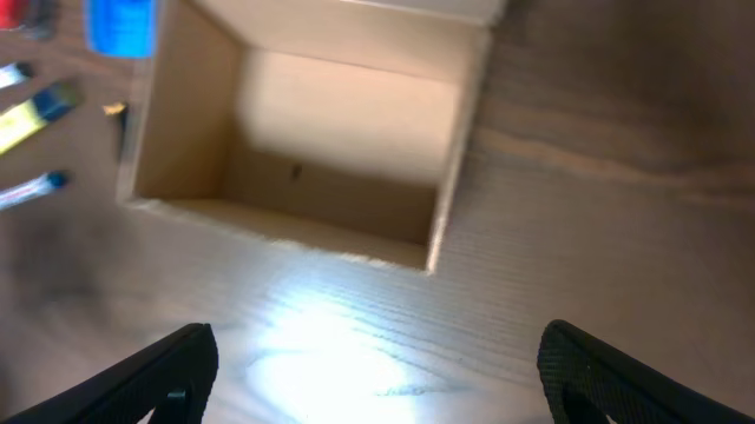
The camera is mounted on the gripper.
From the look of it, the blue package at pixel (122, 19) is 31.5 cm from the camera.
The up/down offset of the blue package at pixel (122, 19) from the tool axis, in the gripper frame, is 8.5 cm up.
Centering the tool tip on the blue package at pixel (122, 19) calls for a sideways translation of 21.1 cm to the left.
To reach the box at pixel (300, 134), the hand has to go left.
